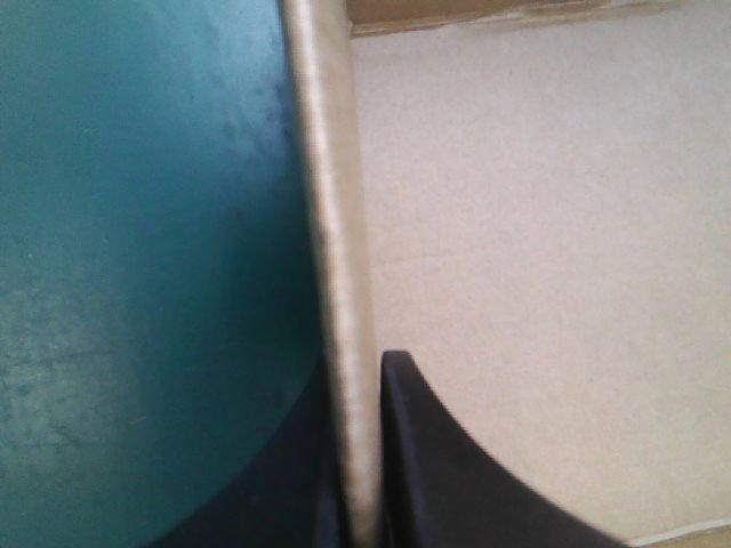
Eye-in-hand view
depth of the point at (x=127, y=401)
16 centimeters

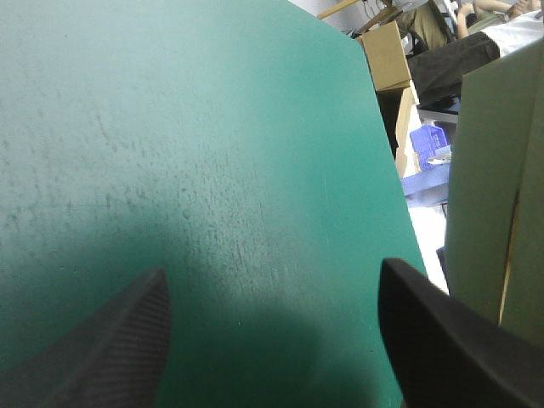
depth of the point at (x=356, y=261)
64 centimeters

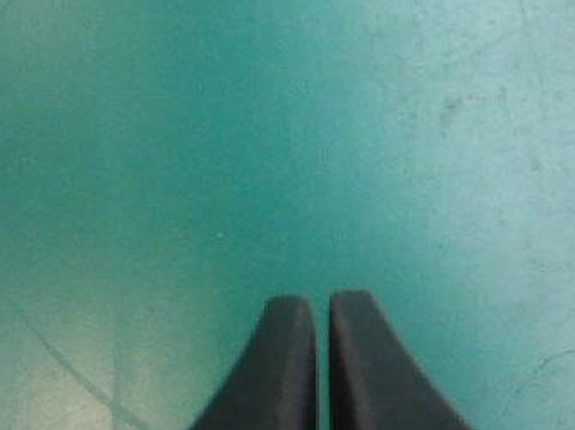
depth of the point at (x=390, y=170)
30 centimeters

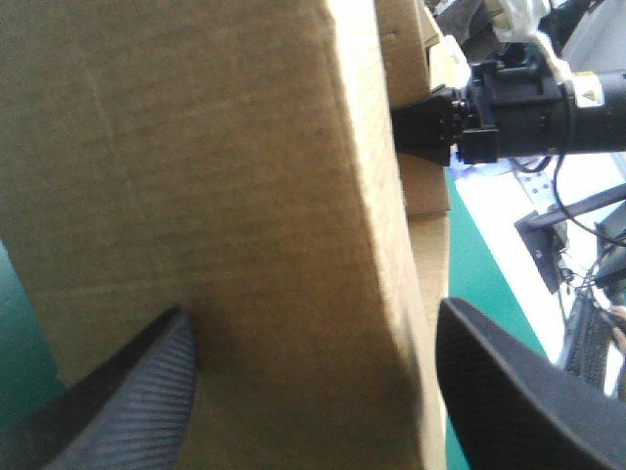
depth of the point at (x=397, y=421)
11 centimeters

